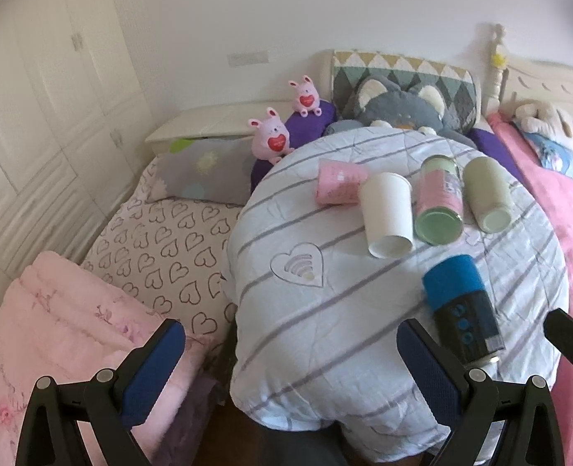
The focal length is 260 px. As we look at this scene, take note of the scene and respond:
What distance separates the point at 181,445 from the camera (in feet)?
1.620

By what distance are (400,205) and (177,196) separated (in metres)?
1.106

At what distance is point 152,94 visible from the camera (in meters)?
1.528

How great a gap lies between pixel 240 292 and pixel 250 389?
12.8 centimetres

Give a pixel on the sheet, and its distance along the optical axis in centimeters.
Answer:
[162,244], 97.7 centimeters

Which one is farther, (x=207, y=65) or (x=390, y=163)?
(x=207, y=65)

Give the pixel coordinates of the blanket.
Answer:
(59, 319)

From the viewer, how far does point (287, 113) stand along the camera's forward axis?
3.976 ft

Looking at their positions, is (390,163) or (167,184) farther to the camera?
(167,184)

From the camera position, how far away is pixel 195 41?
1166 millimetres

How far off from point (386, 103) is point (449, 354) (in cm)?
102.2

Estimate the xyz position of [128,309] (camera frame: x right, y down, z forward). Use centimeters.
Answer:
(-44.2, 20.7, 59.3)

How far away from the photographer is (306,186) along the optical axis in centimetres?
40.4

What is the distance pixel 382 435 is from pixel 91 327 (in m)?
0.701

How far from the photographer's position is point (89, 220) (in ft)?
4.506

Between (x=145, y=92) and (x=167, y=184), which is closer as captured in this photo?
(x=167, y=184)

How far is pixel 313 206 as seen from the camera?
0.370 metres

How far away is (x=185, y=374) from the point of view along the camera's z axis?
507 millimetres

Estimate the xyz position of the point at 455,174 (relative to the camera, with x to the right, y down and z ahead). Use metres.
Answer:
(0.242, -0.089, 0.305)
